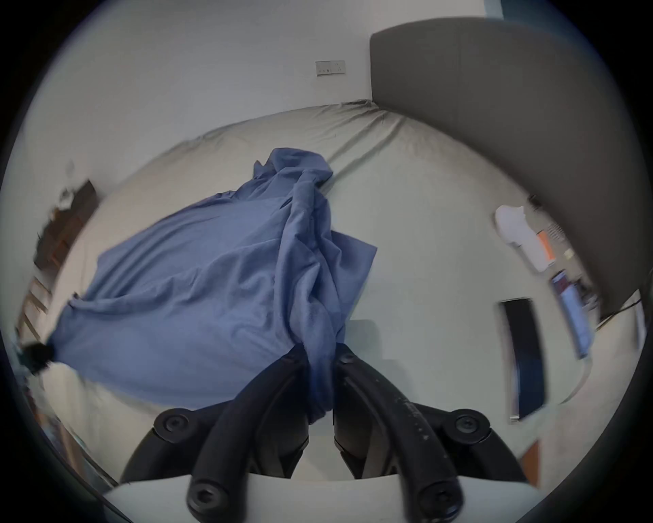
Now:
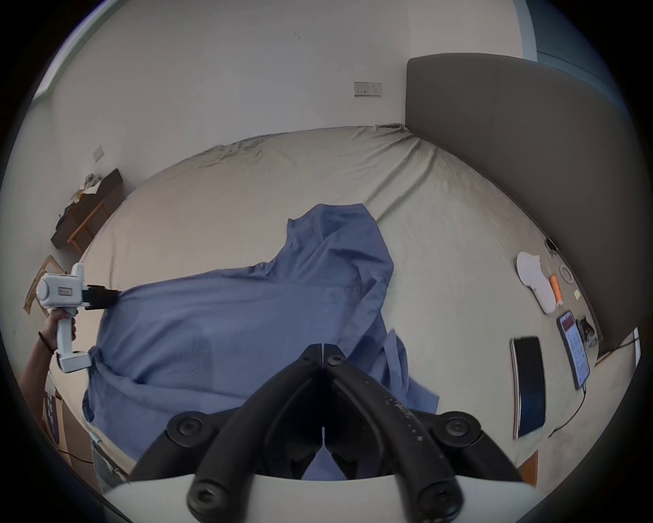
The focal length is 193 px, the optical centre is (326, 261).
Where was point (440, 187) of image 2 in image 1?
[405, 149]
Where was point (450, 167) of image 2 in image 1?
[418, 133]
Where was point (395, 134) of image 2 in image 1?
[361, 108]
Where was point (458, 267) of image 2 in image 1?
[427, 222]
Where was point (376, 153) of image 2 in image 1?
[337, 125]
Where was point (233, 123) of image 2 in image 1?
[196, 117]
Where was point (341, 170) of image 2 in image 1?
[298, 143]
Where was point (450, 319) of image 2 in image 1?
[420, 281]
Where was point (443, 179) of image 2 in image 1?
[409, 143]
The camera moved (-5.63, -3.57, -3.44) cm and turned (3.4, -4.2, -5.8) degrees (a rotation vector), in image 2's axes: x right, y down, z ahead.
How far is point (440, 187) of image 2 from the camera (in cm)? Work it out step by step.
In image 1: (405, 149)
Lens distortion: too large to triangulate
Estimated depth ≈ 45.9 cm
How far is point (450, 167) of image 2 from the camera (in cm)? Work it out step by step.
In image 1: (418, 133)
Lens distortion: too large to triangulate
Estimated depth ≈ 56.1 cm
